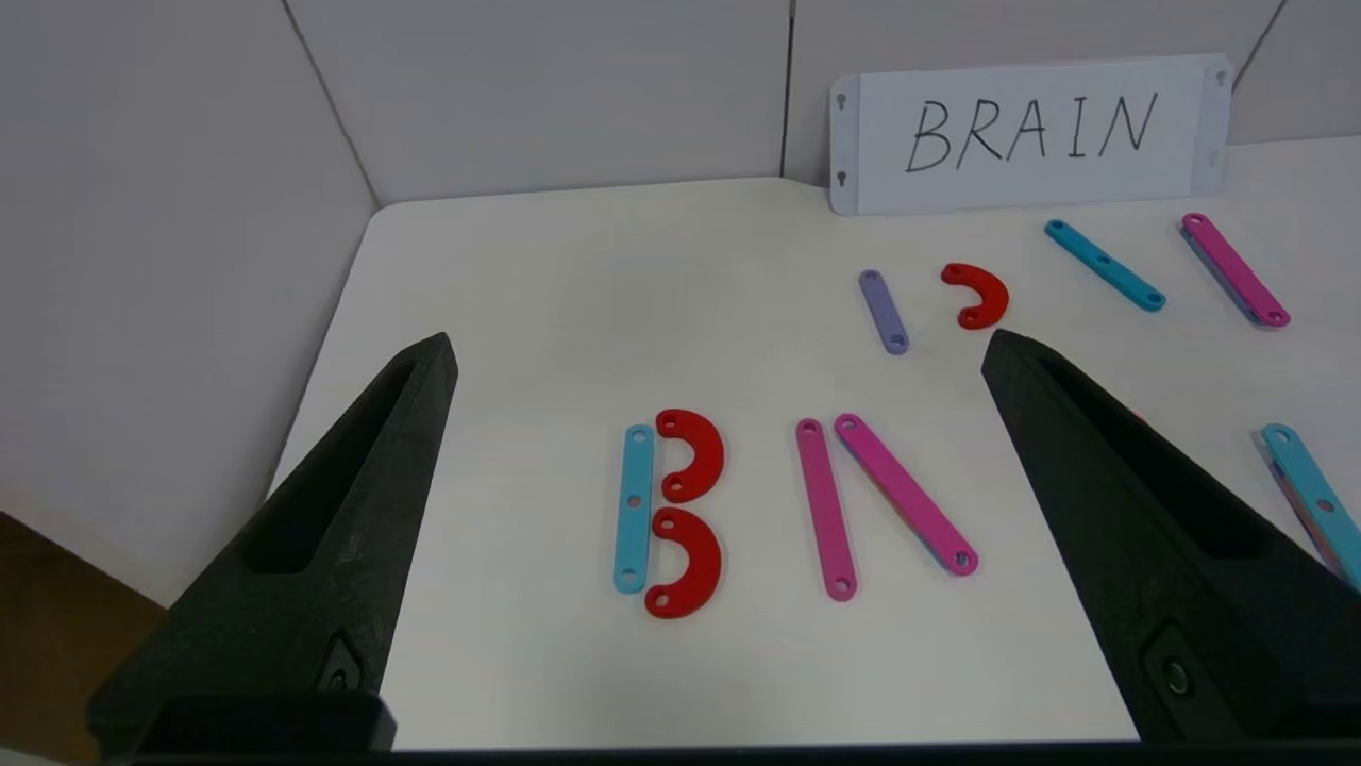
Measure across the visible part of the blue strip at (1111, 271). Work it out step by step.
Physical size: about 10.9 cm
Edge pixels: (1046, 224), (1161, 307)
Size in pixels = sqrt((1161 - 1046)^2 + (307 - 224)^2) = 142 px
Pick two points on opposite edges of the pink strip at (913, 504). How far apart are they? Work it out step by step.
Physical size: about 12.6 cm
Edge pixels: (838, 416), (971, 572)
Size in pixels = sqrt((971 - 838)^2 + (572 - 416)^2) = 205 px
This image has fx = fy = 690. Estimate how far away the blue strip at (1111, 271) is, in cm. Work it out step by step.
Depth = focal length * physical size / size in pixels = 690 * 10.9 / 142 = 53.0 cm
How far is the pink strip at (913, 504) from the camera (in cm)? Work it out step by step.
Depth = focal length * physical size / size in pixels = 690 * 12.6 / 205 = 42.4 cm
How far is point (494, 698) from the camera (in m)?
0.38
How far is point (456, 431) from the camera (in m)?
0.49
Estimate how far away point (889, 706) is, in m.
0.36
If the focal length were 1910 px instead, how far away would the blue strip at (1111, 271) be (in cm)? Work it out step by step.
Depth = focal length * physical size / size in pixels = 1910 * 10.9 / 142 = 146.6 cm
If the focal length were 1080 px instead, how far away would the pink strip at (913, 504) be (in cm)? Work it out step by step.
Depth = focal length * physical size / size in pixels = 1080 * 12.6 / 205 = 66.4 cm
